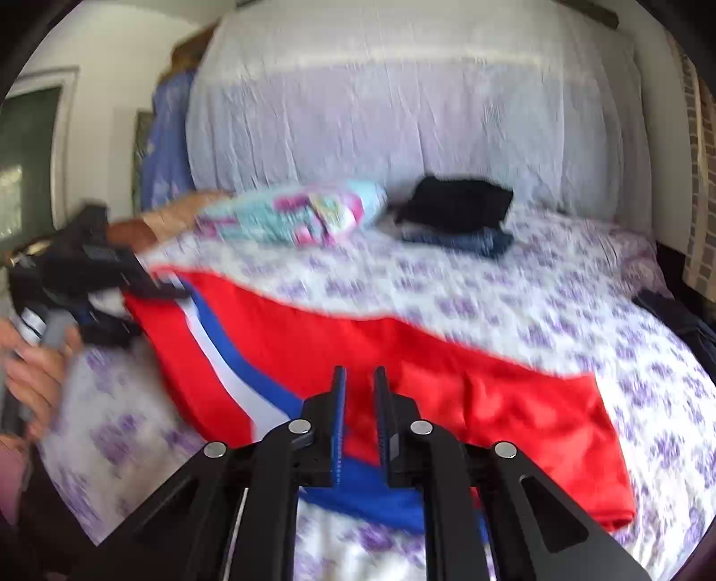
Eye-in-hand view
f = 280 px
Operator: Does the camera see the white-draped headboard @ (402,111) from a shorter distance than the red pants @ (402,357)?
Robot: no
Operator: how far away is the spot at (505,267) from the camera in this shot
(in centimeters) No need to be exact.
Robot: The camera is 54 centimeters from the spot at (505,267).
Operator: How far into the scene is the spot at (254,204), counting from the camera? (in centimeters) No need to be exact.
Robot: It's roughly 61 centimeters from the lens.
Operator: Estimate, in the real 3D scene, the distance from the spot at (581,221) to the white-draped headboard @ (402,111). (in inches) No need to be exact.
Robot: Approximately 27 inches.
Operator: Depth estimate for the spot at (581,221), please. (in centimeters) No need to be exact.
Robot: The depth is 63 centimeters.
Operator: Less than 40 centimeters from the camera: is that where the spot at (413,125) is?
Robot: no
